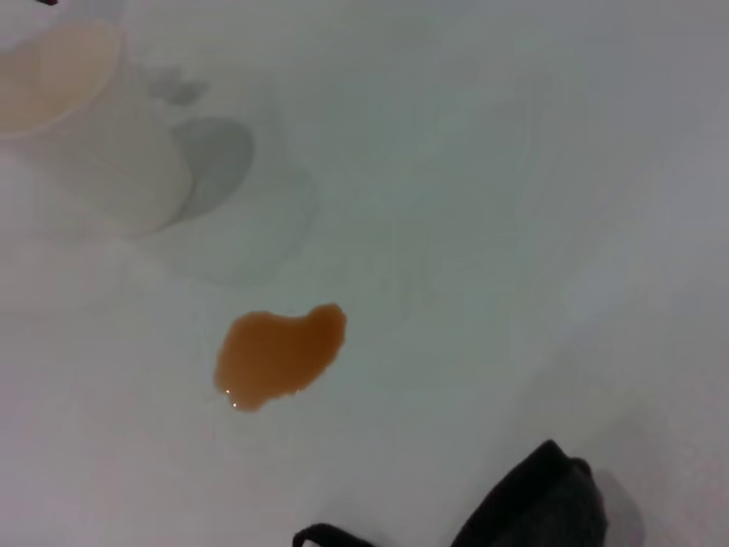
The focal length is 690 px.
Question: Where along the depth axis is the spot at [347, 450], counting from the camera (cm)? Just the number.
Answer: 25.6

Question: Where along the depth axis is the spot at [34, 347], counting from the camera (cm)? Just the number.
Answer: 32.8

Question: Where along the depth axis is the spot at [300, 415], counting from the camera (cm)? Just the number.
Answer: 26.9

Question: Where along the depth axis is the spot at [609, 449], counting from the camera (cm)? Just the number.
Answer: 22.9

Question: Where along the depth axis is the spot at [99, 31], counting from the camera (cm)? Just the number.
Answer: 30.8

